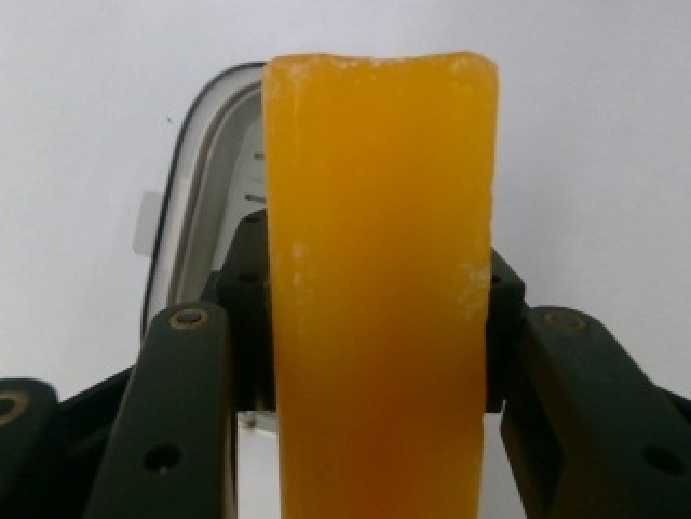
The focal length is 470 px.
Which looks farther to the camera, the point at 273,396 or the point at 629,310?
the point at 629,310

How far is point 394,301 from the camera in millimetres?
74

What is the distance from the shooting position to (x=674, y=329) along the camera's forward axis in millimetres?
209

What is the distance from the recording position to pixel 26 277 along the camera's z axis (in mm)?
211

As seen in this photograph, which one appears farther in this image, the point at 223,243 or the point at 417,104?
the point at 223,243

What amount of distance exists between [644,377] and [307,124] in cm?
5.9

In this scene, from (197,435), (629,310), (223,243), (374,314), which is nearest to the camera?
(197,435)

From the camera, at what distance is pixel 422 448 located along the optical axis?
0.08 m

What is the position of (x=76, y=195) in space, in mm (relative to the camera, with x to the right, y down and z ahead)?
(-126, -30, 211)

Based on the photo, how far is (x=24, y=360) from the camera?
0.21 metres

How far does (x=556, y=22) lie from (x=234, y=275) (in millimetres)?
192

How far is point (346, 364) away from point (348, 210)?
24mm

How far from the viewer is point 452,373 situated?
0.08m

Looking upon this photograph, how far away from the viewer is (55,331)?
8.34 inches

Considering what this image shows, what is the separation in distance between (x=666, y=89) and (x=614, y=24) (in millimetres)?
35

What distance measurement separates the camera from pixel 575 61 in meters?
0.20

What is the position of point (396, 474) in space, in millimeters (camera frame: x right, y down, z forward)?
(8, 36, 79)
